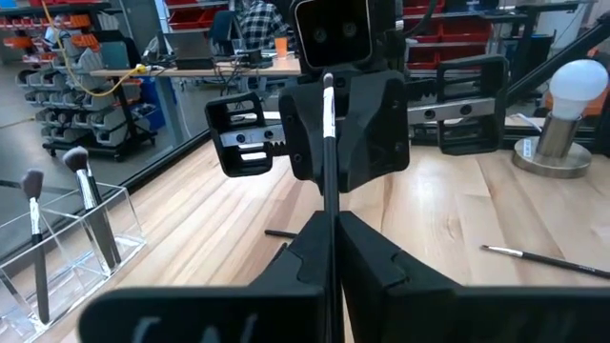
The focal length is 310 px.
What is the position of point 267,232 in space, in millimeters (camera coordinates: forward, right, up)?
(376, -49, -71)

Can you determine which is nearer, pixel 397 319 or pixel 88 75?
pixel 397 319

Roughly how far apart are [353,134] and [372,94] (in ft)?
0.118

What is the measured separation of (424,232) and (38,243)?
384mm

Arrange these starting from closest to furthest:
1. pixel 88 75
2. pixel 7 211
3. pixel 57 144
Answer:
pixel 7 211 < pixel 88 75 < pixel 57 144

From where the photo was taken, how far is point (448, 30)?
140.23 inches

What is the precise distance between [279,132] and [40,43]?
10.285ft

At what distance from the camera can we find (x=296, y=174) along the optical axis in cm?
20.2

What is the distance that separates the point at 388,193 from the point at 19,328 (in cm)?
42.4

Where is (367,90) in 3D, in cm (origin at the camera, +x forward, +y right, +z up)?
(16.9, 3.3, 4.6)

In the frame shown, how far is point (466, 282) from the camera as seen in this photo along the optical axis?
29.2 cm

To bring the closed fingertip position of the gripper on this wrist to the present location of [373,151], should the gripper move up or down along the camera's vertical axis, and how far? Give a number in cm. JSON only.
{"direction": "up", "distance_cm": 3.2}

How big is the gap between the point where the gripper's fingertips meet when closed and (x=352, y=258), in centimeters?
2.7

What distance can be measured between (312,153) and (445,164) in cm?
42.6

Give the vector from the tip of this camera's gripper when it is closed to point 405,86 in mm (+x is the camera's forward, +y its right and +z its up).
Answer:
(61, 44, 68)

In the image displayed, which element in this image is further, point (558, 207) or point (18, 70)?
point (18, 70)

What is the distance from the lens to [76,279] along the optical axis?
327 millimetres

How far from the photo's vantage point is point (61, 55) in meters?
2.257

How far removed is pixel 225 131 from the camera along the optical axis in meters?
0.212

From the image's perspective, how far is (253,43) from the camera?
241.1 cm

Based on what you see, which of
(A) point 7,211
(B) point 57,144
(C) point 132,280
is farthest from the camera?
(B) point 57,144

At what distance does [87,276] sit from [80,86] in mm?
2572

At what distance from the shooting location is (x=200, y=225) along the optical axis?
0.401 m

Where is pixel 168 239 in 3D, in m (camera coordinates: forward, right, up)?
(0.380, -0.172, -0.081)

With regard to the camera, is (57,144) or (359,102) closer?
(359,102)

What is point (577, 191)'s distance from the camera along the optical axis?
0.412 m

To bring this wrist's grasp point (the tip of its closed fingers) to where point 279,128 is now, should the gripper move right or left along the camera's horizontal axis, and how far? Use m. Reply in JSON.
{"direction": "left", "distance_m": 0.029}
